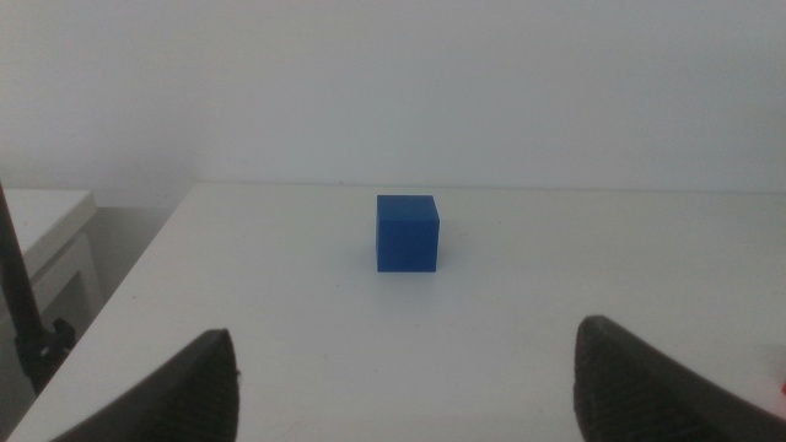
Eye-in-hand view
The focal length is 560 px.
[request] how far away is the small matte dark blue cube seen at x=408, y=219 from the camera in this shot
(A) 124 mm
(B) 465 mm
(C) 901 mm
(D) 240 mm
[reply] (B) 465 mm
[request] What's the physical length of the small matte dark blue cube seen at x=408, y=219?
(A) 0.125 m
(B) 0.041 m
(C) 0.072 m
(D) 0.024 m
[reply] (C) 0.072 m
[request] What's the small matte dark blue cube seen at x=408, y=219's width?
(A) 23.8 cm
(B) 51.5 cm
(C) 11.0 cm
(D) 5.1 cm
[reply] (D) 5.1 cm
